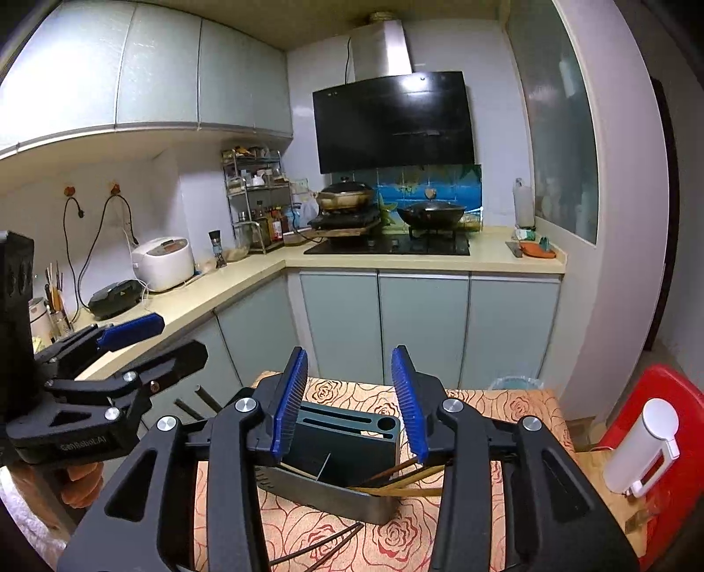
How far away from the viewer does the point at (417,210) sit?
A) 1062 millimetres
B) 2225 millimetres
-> A) 1062 millimetres
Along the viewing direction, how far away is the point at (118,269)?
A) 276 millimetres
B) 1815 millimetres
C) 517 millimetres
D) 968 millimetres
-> D) 968 millimetres
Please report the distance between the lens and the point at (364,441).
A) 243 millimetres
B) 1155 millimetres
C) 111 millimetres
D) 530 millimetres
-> A) 243 millimetres
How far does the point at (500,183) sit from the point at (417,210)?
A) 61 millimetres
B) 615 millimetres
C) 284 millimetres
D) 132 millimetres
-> B) 615 millimetres
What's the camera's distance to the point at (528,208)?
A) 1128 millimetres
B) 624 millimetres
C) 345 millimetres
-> A) 1128 millimetres
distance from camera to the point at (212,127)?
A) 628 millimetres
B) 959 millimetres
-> B) 959 millimetres
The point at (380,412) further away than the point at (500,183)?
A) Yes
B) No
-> B) No
